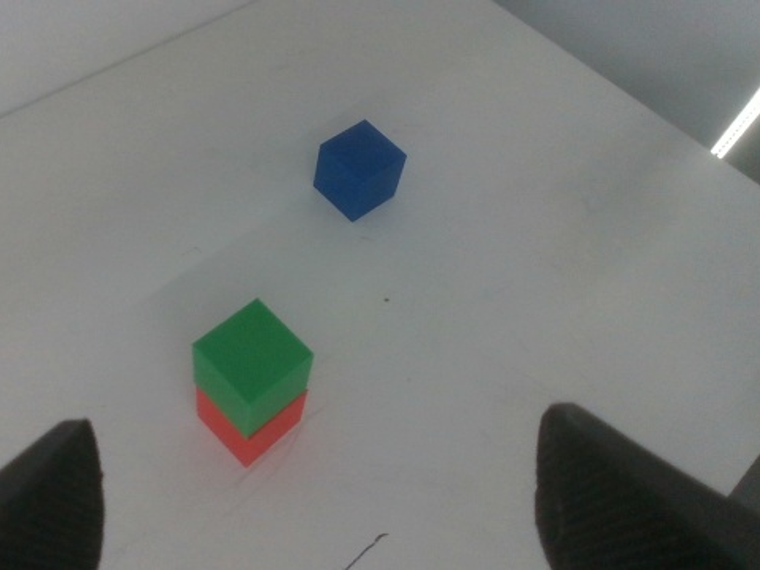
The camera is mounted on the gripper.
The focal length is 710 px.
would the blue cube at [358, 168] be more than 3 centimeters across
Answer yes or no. yes
